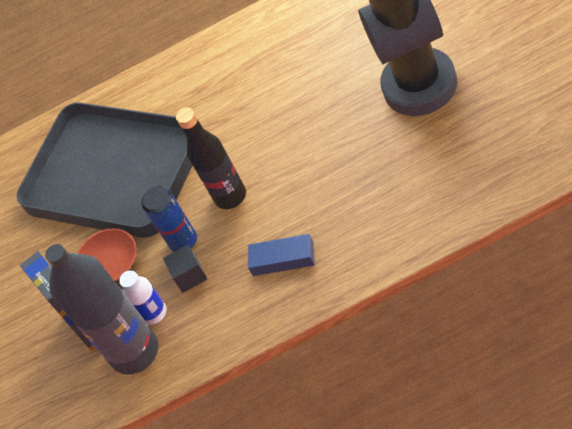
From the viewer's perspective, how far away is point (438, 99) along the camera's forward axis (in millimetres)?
2212

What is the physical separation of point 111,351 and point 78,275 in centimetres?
18.8

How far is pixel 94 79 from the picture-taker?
3.46m

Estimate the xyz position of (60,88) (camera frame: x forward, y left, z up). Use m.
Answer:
(3.477, 0.602, 0.337)

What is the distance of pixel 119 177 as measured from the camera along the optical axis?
2.35 metres

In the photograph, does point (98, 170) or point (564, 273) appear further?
point (564, 273)

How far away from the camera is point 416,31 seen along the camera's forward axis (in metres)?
2.10

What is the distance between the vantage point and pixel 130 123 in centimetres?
241.4

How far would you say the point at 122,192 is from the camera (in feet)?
7.64

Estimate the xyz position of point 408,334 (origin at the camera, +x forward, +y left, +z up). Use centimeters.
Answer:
(277.7, -26.2, -25.6)

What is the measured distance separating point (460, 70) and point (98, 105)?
689 millimetres

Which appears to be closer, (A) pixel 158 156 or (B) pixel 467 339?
(A) pixel 158 156

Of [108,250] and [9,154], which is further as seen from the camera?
[9,154]

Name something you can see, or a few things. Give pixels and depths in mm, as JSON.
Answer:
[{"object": "block", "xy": [281, 255], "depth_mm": 2128}, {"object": "tray", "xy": [105, 167], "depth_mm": 2372}]

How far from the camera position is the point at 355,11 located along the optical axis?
7.923ft

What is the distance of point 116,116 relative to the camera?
2425 mm

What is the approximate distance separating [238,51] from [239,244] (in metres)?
0.43

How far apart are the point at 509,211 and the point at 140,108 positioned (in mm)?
744
